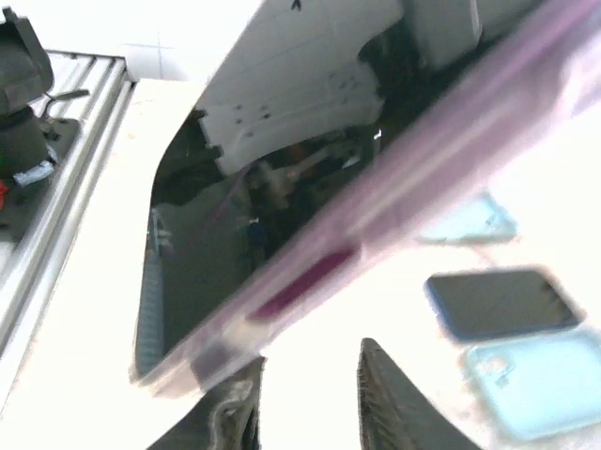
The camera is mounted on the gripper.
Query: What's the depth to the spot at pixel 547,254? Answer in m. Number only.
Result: 0.433
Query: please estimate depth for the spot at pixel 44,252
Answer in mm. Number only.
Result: 328
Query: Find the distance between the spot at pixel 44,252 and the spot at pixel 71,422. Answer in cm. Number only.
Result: 16.2
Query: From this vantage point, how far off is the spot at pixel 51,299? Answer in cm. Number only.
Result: 29.2
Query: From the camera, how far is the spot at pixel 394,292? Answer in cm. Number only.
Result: 35.4
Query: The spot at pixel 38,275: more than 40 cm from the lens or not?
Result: no
